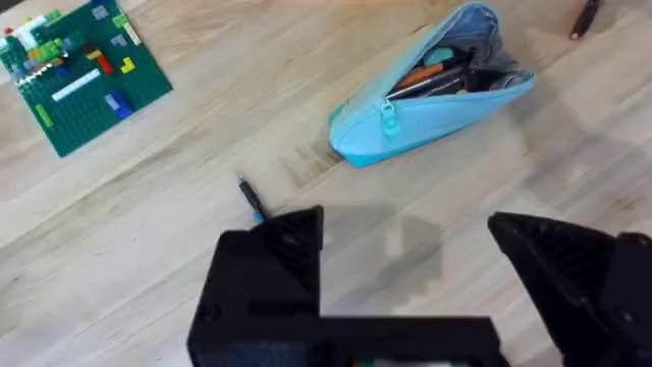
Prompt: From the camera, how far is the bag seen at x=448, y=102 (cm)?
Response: 37.8 centimeters

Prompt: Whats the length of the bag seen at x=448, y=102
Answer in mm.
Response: 231 millimeters

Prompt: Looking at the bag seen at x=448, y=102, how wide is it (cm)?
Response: 10.3 centimeters

